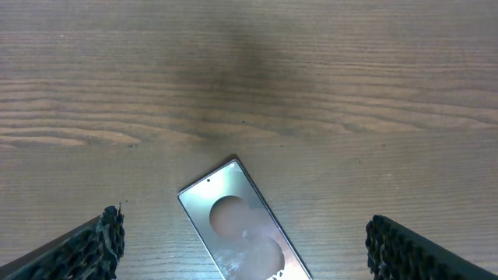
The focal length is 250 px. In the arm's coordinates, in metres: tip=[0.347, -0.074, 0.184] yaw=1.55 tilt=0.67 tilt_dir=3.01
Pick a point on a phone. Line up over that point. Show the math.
Phone: pixel (243, 236)
Spot straight below the gripper: (235, 207)
Offset right in the image ≈ 0.009 m
Offset up in the image ≈ -0.030 m
Image right, in the arm's axes = (cos(yaw), sin(yaw)) = (cos(1.55), sin(1.55)) = (0.021, 1.000)
Image up, in the arm's axes = (-sin(yaw), cos(yaw)) = (-1.000, 0.021)
Move = offset right · image right + offset up · image up = 0.009 · (0.021, 1.000) + (-0.030) · (-1.000, 0.021) = (0.030, 0.008) m
New position = tip + move = (0.347, -0.074) + (0.030, 0.008) = (0.377, -0.066) m
Length of the move = √(0.030² + 0.008²) = 0.031 m
Already lined up (within 0.02 m)? 0.031 ≥ 0.02, so no
